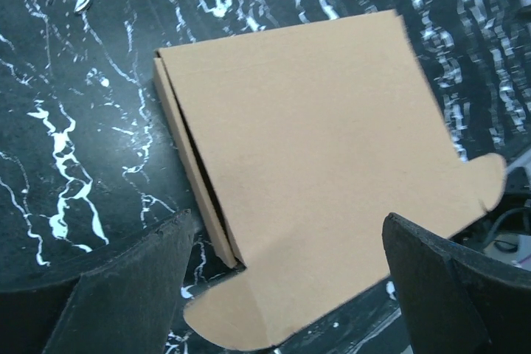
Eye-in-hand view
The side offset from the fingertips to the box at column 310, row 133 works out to 0.018 m right.
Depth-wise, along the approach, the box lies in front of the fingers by 0.135 m.
